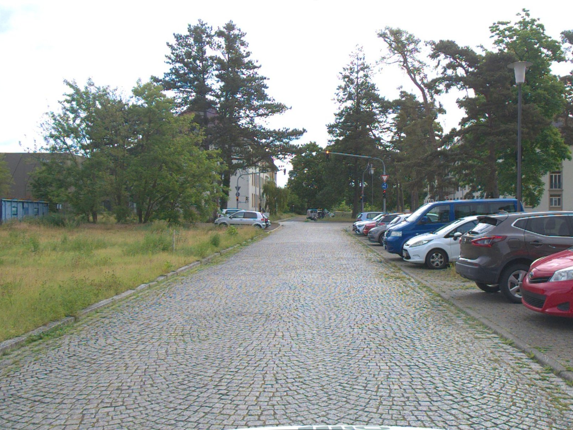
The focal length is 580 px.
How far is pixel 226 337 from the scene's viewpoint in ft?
24.1

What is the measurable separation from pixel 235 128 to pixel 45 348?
182 ft

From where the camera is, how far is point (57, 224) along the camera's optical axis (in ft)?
123

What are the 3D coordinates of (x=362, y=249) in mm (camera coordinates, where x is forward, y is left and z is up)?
(24787, -3299, -1423)

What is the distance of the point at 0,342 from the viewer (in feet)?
22.8

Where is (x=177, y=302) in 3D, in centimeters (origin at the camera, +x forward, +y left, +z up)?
(1019, 190, -145)

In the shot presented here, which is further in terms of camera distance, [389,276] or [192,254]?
[192,254]

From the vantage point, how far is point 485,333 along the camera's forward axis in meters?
7.73

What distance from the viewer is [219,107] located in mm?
57793

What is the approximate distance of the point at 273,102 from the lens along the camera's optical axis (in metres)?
65.9

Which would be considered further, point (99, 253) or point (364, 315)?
point (99, 253)

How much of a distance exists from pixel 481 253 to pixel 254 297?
13.8 ft

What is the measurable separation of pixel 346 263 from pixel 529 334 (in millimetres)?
10289

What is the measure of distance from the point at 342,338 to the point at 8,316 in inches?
181

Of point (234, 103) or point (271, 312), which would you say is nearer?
point (271, 312)

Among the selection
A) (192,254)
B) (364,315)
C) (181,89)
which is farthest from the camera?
(181,89)

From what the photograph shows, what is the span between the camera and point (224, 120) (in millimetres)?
59041

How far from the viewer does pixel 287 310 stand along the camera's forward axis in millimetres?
9142

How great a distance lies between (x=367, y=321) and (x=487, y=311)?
2.31m

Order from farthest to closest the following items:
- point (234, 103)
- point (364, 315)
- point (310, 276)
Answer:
point (234, 103) > point (310, 276) > point (364, 315)

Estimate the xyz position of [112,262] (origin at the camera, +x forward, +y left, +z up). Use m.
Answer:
(16.04, 4.75, -1.23)

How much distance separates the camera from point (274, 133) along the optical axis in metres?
64.0

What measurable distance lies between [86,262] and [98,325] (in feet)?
25.5
